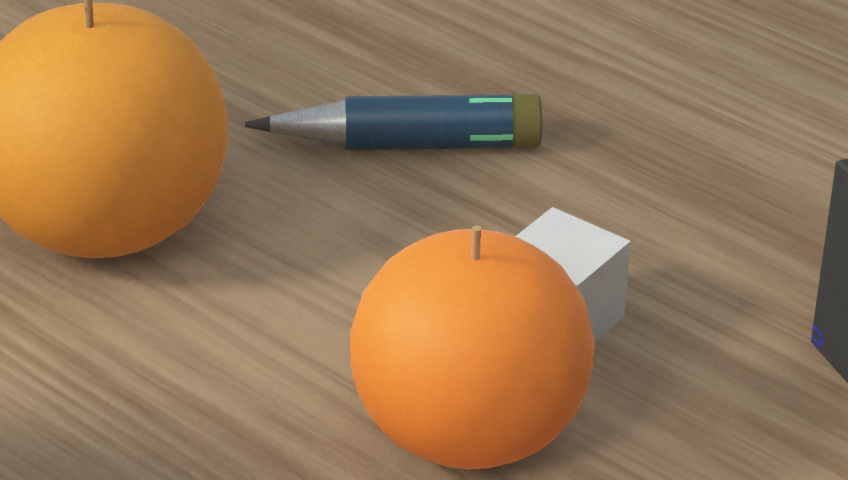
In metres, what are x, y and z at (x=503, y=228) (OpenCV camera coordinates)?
(0.026, -0.004, 0.817)

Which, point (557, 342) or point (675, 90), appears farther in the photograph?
point (675, 90)

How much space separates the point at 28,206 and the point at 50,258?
1.57 inches

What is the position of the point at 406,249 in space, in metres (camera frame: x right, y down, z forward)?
(-0.005, 0.003, 0.708)

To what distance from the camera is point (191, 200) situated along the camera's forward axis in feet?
2.546

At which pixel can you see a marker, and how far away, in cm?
[416, 122], 84.1 cm

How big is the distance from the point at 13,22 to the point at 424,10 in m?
0.151

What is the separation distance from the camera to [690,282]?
795 millimetres

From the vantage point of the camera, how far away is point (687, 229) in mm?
818

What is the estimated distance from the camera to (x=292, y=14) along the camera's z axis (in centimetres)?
92.4

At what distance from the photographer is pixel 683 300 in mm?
787

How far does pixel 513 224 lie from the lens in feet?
2.685

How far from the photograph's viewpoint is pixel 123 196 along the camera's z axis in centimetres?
75.7

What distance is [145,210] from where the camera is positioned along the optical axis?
2.505 ft

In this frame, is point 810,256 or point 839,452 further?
point 810,256

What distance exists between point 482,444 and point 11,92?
0.186 m

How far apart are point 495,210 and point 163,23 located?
0.128 metres

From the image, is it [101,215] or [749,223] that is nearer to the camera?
[101,215]
